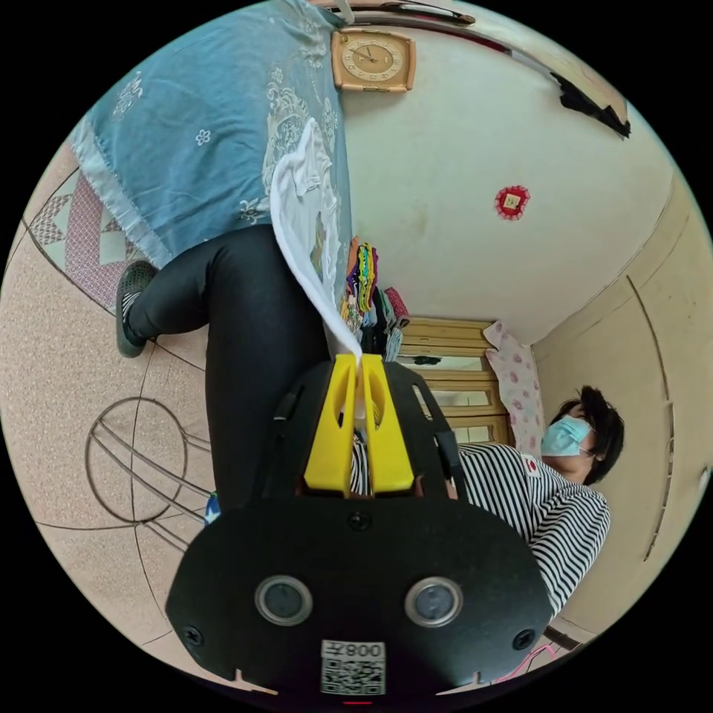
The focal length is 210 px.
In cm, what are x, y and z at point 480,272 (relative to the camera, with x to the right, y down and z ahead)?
(141.8, -104.6, 203.0)

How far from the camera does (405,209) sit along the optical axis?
1.499 m

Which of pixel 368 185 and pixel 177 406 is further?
pixel 368 185

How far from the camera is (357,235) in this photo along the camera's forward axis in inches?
69.87

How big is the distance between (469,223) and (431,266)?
0.655 meters

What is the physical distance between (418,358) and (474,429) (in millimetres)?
1241

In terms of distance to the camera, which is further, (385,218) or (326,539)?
(385,218)

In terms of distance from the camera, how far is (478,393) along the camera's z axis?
2.592m

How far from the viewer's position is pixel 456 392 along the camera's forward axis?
2639 mm

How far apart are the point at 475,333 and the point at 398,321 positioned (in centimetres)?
142.8

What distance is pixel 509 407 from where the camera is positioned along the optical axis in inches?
87.81

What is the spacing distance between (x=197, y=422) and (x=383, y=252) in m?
2.157

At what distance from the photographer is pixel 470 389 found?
259.4 cm

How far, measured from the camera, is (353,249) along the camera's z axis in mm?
1681

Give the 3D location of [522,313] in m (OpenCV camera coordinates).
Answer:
(2.497, -0.758, 2.531)

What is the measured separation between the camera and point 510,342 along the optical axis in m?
2.713

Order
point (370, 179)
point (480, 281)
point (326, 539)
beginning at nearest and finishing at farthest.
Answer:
1. point (326, 539)
2. point (370, 179)
3. point (480, 281)

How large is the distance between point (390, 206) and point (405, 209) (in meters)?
0.134

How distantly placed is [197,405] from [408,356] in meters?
2.444

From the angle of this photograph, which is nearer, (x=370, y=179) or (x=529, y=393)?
(x=370, y=179)

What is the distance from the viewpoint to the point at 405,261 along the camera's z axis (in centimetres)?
206.1

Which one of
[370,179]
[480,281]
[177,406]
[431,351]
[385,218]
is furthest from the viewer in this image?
[431,351]

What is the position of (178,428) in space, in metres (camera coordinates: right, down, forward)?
(-0.931, 0.341, 0.809)
